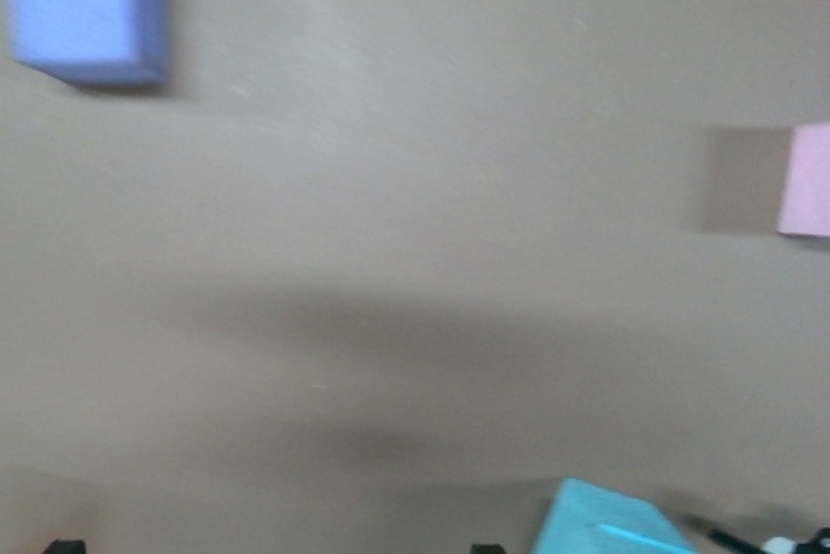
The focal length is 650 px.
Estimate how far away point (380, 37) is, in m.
0.359
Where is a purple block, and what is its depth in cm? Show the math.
Position in the image: (815, 210)
Edge pixels: (814, 124), (814, 235)
Span in pixels = 235 - 124 = 111 px
Physical span ≈ 6.1 cm
Depth = focal length × physical span / span in pixels = 650 × 6.1 / 111 = 35.7 cm
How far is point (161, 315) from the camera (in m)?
0.395
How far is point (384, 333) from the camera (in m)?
0.394
